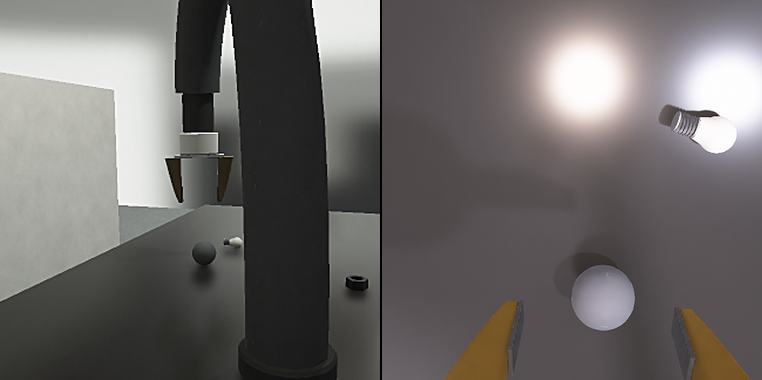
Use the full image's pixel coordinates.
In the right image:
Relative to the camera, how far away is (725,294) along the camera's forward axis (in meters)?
0.277

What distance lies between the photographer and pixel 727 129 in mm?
213

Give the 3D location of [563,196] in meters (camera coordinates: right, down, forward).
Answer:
(-0.006, 0.004, 0.251)

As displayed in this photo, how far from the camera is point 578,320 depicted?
28.9 cm

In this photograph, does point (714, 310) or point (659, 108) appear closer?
point (659, 108)

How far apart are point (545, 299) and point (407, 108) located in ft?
0.499

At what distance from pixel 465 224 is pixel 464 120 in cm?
6.8

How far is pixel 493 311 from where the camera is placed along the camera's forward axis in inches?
11.30

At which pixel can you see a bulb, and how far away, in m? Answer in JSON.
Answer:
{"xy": [706, 130], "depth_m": 0.215}

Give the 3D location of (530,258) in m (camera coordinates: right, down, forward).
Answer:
(-0.027, 0.045, 0.269)

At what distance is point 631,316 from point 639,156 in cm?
11.9

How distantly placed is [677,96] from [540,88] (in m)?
0.076

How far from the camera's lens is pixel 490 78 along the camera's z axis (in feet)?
0.733

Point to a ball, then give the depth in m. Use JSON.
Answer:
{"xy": [603, 298], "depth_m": 0.236}

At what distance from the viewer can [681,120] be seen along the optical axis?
0.216m

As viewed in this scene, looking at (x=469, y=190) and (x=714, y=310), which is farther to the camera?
(x=714, y=310)

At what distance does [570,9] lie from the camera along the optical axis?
0.209 meters

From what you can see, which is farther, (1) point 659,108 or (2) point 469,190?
(2) point 469,190

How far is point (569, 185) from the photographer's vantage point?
248 mm
